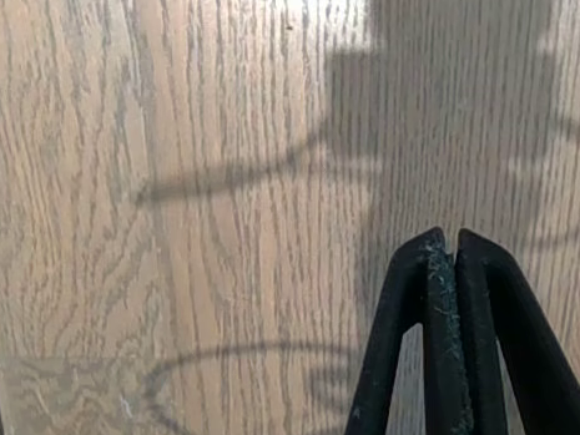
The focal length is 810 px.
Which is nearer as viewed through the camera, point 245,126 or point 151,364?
point 245,126

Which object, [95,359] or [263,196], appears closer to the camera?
[263,196]

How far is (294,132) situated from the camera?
0.47 m

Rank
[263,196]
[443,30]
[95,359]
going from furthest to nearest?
[95,359] > [263,196] > [443,30]

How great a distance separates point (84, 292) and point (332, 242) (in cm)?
15.6

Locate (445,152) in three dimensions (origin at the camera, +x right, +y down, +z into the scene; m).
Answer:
(0.088, -0.036, 0.460)

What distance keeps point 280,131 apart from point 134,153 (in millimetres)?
84

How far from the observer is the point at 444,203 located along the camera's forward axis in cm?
46.9

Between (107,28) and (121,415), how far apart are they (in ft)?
0.80

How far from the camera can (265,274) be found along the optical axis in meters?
0.50

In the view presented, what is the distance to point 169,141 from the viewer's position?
18.75 inches

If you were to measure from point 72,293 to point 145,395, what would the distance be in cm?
8.1

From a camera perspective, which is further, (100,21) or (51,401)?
(51,401)

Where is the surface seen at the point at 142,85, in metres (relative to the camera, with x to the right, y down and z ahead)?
(-0.079, -0.070, 0.467)

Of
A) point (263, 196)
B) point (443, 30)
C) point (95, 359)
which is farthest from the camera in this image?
point (95, 359)

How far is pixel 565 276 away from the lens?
0.47 m

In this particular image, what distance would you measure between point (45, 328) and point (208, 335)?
0.333 feet

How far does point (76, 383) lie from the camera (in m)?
0.54

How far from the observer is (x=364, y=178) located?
0.47 m

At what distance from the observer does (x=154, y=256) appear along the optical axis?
0.50 m

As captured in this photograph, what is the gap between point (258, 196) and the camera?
48.1cm

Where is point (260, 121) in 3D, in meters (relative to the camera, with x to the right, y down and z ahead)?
(-0.016, -0.052, 0.467)

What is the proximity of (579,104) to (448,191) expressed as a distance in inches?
3.40
